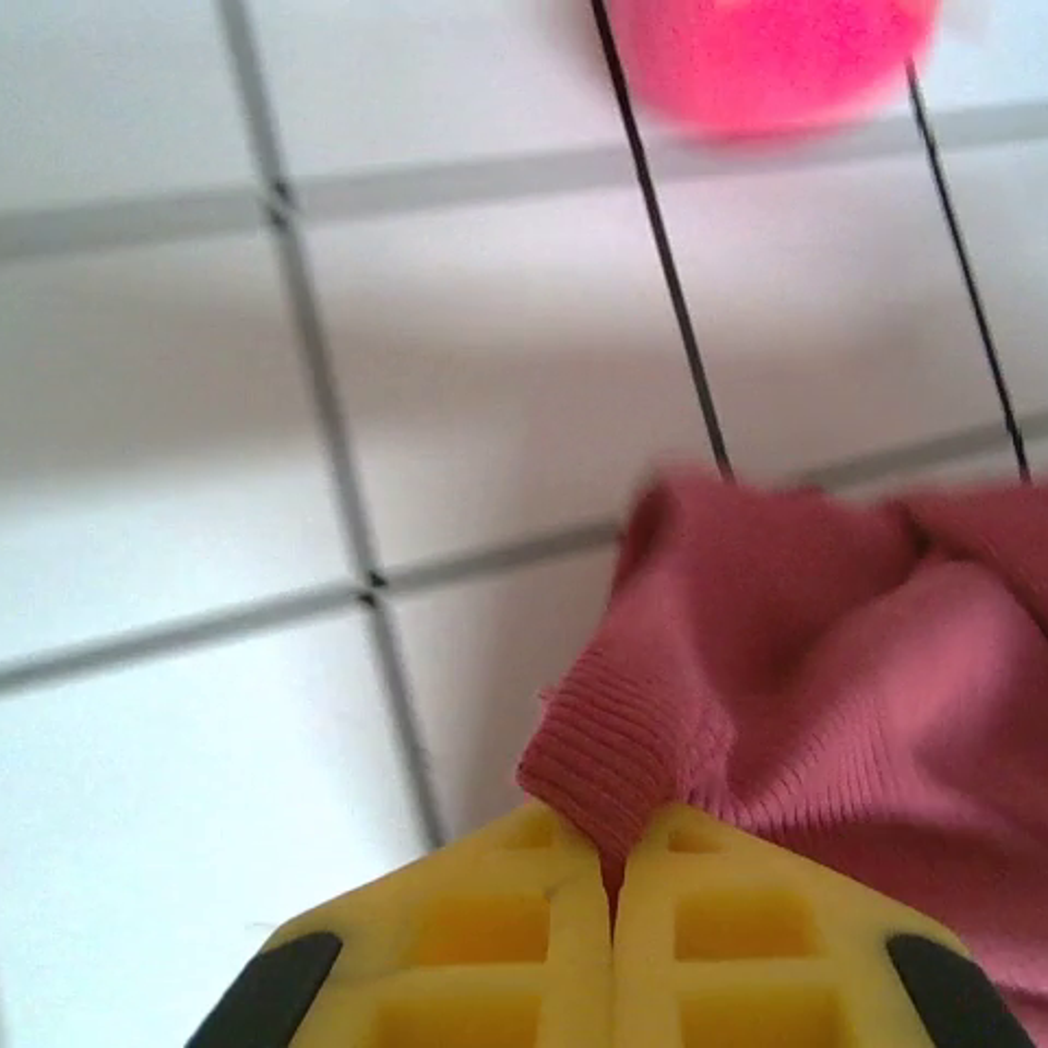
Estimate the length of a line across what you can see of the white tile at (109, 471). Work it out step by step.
Real span ≈ 8.8 cm
Edges: (71, 259), (138, 624)
Span in pixels = √((138 - 71)² + (624 - 259)²) = 371 px
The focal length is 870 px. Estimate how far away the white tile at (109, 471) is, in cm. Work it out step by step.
Distance from the camera = focal length · real span / span in pixels = 870 · 8.8 / 371 = 20.6 cm
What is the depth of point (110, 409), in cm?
20.1
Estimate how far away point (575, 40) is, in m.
0.24
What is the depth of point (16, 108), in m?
0.20
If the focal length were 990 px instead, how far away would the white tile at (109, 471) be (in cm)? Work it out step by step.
Distance from the camera = focal length · real span / span in pixels = 990 · 8.8 / 371 = 23.5 cm
